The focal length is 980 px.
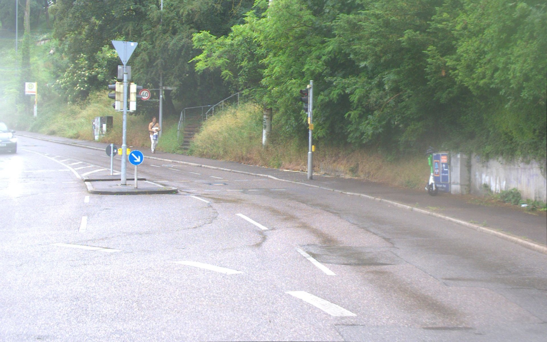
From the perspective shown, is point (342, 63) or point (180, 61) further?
point (180, 61)

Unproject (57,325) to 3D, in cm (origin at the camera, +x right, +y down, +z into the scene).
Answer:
(-190, 139, 865)

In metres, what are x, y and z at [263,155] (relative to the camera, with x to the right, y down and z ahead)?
(-0.35, -0.51, 40.89)

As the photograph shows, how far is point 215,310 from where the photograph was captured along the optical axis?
31.0 ft

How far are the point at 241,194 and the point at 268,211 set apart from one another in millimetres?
5809

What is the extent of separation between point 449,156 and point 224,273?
51.6ft

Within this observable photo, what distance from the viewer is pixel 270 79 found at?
133 ft

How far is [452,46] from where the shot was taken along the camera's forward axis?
2442cm

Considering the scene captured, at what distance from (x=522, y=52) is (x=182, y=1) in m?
33.0

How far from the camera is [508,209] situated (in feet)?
69.6

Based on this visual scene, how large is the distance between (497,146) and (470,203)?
6.25ft

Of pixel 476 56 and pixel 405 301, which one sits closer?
pixel 405 301

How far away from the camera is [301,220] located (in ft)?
63.9

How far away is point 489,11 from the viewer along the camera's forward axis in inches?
801

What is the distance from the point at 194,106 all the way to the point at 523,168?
31.4m

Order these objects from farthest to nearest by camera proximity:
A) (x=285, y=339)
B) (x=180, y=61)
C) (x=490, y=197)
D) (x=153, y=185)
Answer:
(x=180, y=61), (x=153, y=185), (x=490, y=197), (x=285, y=339)

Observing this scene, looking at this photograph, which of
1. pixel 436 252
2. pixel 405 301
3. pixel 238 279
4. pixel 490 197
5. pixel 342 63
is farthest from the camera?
pixel 342 63

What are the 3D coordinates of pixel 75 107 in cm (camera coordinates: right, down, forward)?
(-1342, -410, 6681)

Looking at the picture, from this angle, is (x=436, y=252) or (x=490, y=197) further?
(x=490, y=197)

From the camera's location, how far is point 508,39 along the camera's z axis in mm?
19515

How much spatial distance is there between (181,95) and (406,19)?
3375 cm

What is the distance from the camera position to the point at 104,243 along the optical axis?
50.6 feet

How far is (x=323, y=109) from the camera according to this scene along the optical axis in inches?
1341
